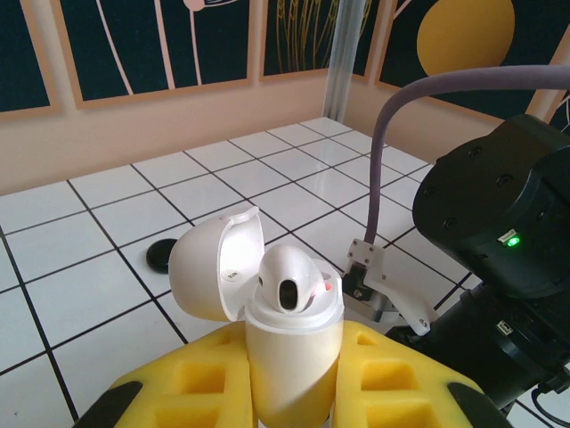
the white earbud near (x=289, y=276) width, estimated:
0.013 metres
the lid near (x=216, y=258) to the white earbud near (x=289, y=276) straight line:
0.015 metres
